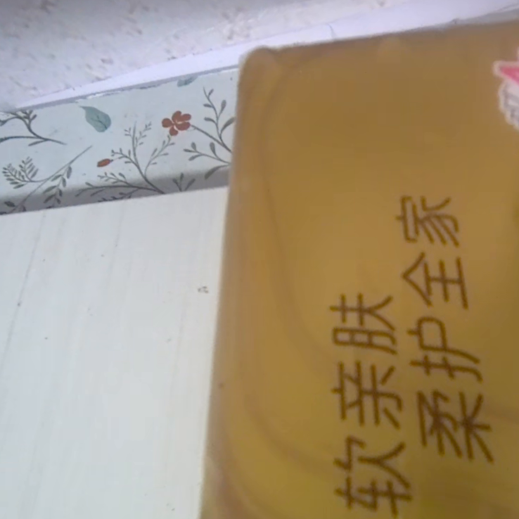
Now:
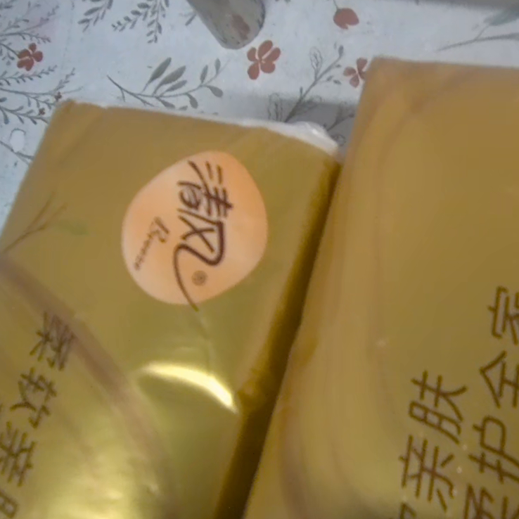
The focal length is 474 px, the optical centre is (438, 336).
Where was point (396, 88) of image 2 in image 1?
moved
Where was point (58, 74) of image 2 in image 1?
out of view
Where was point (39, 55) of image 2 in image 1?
out of view
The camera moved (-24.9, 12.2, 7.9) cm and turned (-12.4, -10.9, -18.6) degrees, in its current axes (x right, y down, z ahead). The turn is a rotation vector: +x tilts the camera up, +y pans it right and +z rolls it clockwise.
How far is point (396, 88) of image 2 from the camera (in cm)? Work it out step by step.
In image 1: it moved, so can't triangulate
Depth ≈ 10.5 cm
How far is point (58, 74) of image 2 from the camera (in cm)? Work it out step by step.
In image 1: out of view, so can't triangulate
Depth ≈ 22.9 cm
